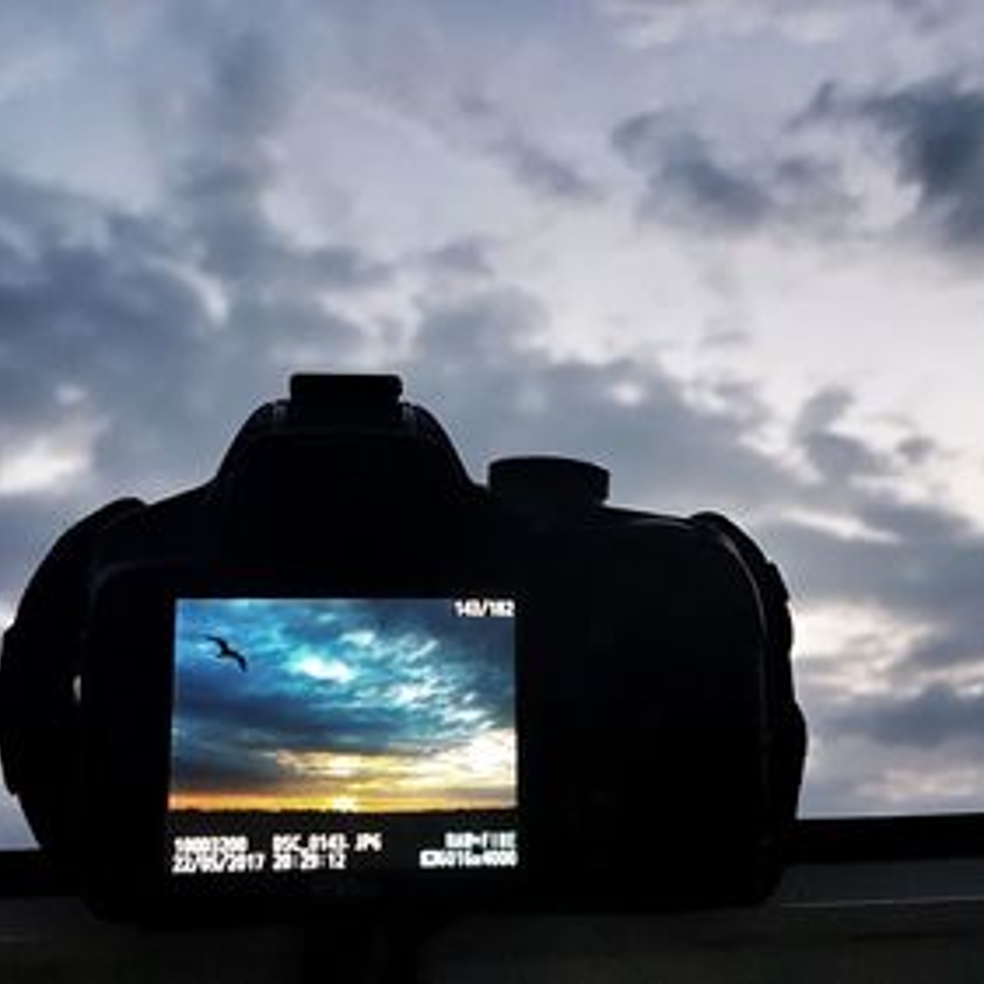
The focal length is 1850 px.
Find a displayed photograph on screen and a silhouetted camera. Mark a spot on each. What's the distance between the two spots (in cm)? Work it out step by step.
Displayed photograph on screen: at (341, 737), depth ≈ 33.1 cm
Silhouetted camera: at (400, 684), depth ≈ 32.9 cm
Difference in the image plane ≈ 1.4 cm
Depth difference = 33.1 - 32.9 = 0.2 cm
Straight-line distance = sqrt(difference in the image plane^2 + depth difference^2) = sqrt(1.4^2 + 0.2^2) = 1.4 cm
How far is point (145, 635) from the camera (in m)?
0.326
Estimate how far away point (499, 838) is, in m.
0.325
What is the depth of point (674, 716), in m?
0.338
